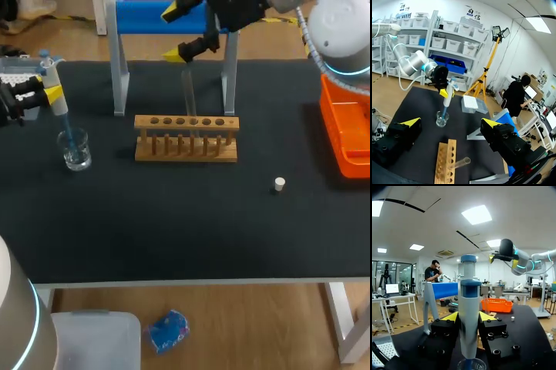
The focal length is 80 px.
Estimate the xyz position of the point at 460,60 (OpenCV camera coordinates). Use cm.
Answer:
(-6.6, -87.0, 220.6)

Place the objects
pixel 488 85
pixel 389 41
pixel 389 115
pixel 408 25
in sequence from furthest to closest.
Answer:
pixel 488 85
pixel 408 25
pixel 389 115
pixel 389 41

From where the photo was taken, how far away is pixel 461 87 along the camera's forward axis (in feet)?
7.021

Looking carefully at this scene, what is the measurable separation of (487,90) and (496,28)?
6.228 feet

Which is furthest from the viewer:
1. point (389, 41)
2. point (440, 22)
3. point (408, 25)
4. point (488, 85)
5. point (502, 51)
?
point (488, 85)

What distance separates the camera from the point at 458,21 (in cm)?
156.1

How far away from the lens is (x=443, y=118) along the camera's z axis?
0.434 m

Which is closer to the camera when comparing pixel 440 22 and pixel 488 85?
pixel 440 22

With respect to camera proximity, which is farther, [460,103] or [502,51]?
[502,51]

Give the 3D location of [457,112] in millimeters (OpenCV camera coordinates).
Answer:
(-42, 149, 587)

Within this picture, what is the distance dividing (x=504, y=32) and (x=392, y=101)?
2.514 meters

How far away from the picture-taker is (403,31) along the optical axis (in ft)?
4.470

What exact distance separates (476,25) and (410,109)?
2.284 metres

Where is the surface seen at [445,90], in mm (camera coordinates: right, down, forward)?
(-78, -4, 351)

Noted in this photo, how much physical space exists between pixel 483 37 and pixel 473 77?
3.188 feet

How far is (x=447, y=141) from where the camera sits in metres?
0.388

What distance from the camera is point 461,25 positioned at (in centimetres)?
128.6

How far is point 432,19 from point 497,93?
8.353 ft

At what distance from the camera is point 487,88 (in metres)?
2.739

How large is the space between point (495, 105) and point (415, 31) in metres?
2.972

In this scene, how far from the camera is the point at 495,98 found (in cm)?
249.3

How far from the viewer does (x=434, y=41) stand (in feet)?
4.627
